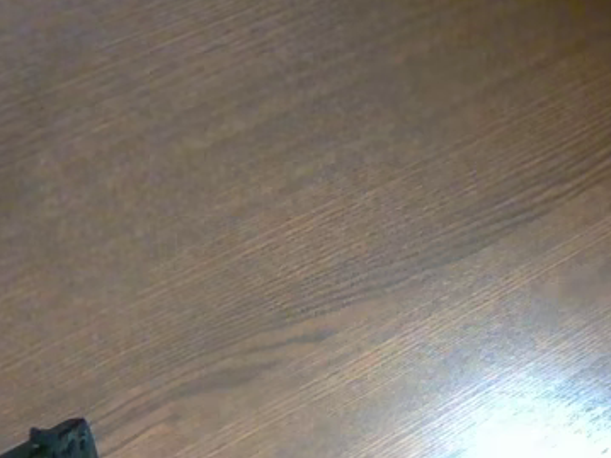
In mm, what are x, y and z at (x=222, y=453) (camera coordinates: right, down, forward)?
(-46, 127, 313)

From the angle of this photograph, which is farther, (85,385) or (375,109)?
(375,109)

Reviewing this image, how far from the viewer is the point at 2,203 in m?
0.325

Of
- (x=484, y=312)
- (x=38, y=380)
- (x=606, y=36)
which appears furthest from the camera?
(x=606, y=36)

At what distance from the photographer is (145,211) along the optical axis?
330mm

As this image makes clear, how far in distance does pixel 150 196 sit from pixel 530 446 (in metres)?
0.276

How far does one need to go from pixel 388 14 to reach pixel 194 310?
225mm

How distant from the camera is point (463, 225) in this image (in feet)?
1.132

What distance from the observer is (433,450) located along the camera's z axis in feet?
1.057

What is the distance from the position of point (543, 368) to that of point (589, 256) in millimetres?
81

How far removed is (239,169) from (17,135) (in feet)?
0.408

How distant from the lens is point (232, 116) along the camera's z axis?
1.126ft

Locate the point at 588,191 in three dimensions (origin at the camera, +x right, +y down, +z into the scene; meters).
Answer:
(0.191, -0.025, 0.356)

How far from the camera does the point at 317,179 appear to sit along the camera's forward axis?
342mm

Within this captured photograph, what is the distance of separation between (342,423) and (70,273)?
17.7cm

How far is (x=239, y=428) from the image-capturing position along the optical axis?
1.038ft

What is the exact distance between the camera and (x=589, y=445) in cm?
33.0

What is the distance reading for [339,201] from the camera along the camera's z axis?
341 mm

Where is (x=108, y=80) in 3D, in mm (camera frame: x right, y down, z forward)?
(-115, -87, 340)

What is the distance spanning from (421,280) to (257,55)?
0.565ft

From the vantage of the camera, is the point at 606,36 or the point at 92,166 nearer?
the point at 92,166

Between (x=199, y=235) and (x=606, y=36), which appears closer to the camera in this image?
(x=199, y=235)

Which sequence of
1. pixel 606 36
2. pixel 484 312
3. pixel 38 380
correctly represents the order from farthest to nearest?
pixel 606 36 > pixel 484 312 > pixel 38 380
